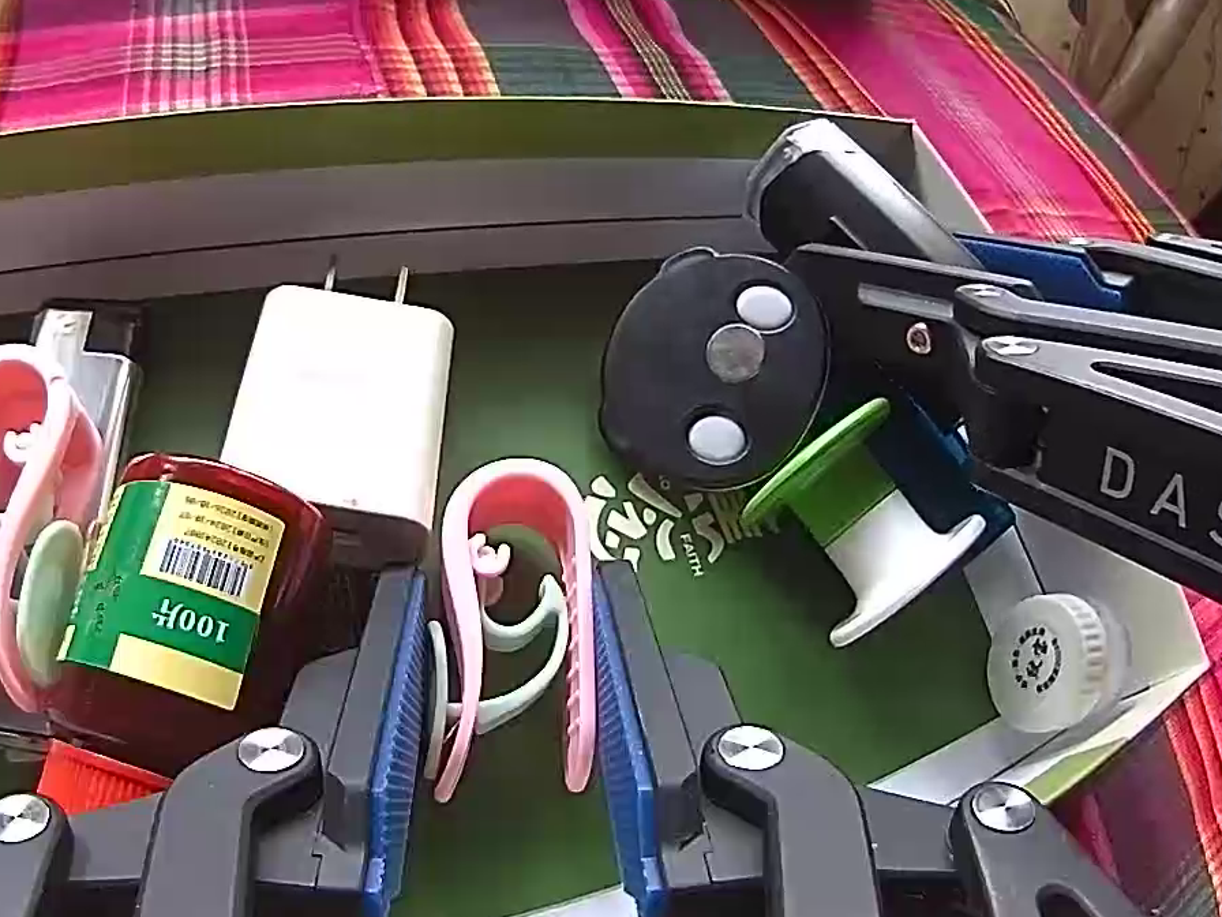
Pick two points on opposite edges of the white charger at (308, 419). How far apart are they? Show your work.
Physical size ≈ 3.2 cm
Edges: (234, 406), (440, 443)
Size in the image = √((440 − 234)² + (443 − 406)²) = 209 px
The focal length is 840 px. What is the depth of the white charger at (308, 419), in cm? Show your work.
Depth = focal length × physical size / size in the image = 840 × 3.2 / 209 = 12.9 cm
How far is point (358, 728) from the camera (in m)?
0.082
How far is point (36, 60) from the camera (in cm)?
18.7
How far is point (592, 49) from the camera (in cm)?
23.7
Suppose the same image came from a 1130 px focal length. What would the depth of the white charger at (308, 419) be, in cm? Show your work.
Depth = focal length × physical size / size in the image = 1130 × 3.2 / 209 = 17.3 cm
